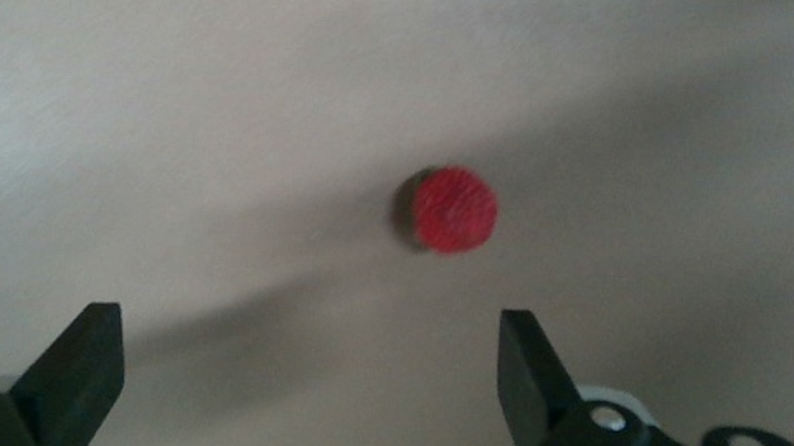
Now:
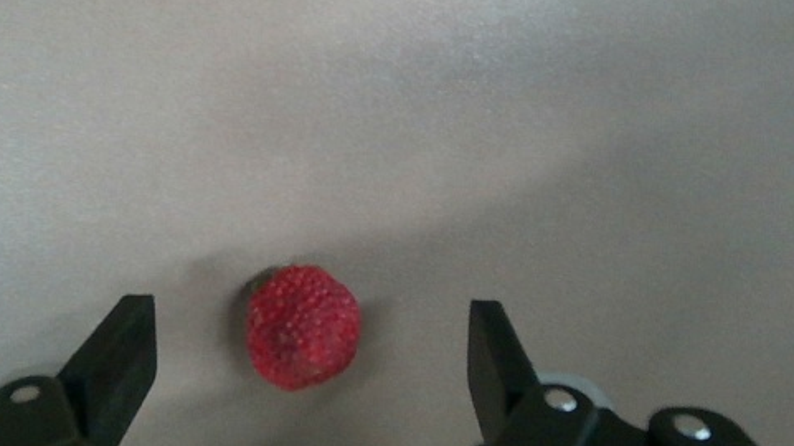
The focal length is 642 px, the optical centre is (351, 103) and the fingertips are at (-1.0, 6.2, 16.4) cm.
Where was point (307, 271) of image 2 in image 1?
[461, 171]
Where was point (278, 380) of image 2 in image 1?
[439, 246]
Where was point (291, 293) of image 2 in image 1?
[453, 184]
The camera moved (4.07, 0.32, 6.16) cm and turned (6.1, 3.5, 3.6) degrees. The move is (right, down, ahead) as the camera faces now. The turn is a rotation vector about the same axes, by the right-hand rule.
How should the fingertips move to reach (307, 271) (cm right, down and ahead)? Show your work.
Match in image 1: (461, 171)
Lens distortion: small
Without the rotation = (461, 171) rotated by (-6.1, -3.5, -3.6) degrees = (429, 234)
Parallax in x = 429 − 307 = 122 px
Pixels from centre = 429 − 351 = 78 px
Depth = (focal length × move right − pixels from centre × move ahead) ÷ parallax = (642 × 4.07 − 78 × 6.16) ÷ 122 = (2612.94 − 480.48) ÷ 122 = 2132.46 ÷ 122 = 17.5 cm
Right of the camera = (x − centre x) × depth ÷ focal length = (307 − 351) × 17.5 ÷ 642 = -1.2 cm
Down from the camera = (y − centre y) × depth ÷ focal length = (271 − 103) × 17.5 ÷ 642 = 4.6 cm
Offset = (right, down, depth) − fingertips = (-1.2, 4.6, 17.5) − (-1.0, 6.2, 16.4) = (-0.2, -1.6, 1.1) cm
Would closing now pinch that exact spot? maybe
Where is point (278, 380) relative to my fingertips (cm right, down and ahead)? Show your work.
Match in image 1: (439, 246)
Lens distortion: small
Without the rotation = (439, 246) rotated by (-6.1, -3.5, -3.6) degrees = (412, 314)
Parallax in x = 412 − 278 = 134 px
Pixels from centre = 412 − 351 = 61 px
Depth = (focal length × move right − pixels from centre × move ahead) ÷ parallax = (642 × 4.07 − 61 × 6.16) ÷ 134 = (2612.94 − 375.76) ÷ 134 = 2237.18 ÷ 134 = 16.7 cm
Right of the camera = (x − centre x) × depth ÷ focal length = (278 − 351) × 16.7 ÷ 642 = -1.9 cm
Down from the camera = (y − centre y) × depth ÷ focal length = (380 − 103) × 16.7 ÷ 642 = 7.2 cm
Offset = (right, down, depth) − fingertips = (-1.9, 7.2, 16.7) − (-1.0, 6.2, 16.4) = (-0.9, 1.0, 0.3) cm
Would closing now pinch that exact spot? yes
